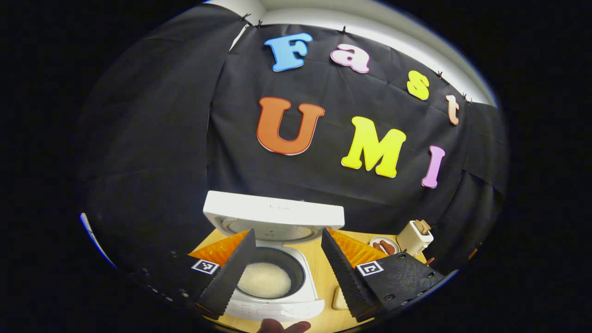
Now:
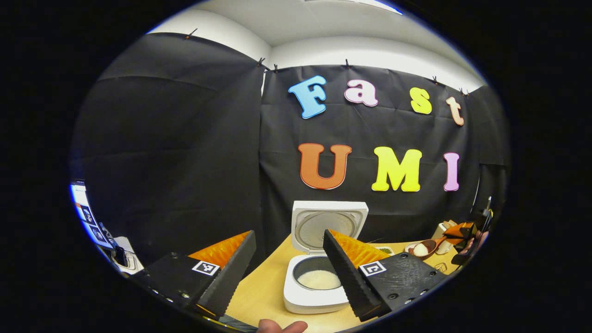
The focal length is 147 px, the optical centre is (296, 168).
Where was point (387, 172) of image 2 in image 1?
[363, 148]
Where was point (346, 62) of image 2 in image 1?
[343, 28]
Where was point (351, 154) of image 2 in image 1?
[323, 118]
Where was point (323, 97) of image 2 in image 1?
[304, 52]
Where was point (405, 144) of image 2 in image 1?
[390, 122]
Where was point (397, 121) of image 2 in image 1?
[386, 96]
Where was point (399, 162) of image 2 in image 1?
[379, 139]
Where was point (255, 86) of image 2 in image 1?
[228, 38]
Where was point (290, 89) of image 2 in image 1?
[267, 42]
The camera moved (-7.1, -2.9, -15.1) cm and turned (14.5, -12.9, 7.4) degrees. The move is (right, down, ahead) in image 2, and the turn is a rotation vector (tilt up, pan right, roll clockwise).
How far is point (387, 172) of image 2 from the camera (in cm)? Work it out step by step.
Same point in image 1: (363, 148)
Lens distortion: too large to triangulate
Depth ≈ 74.7 cm
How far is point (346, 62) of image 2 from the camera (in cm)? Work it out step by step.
Same point in image 1: (343, 28)
Lens distortion: too large to triangulate
Depth ≈ 76.9 cm
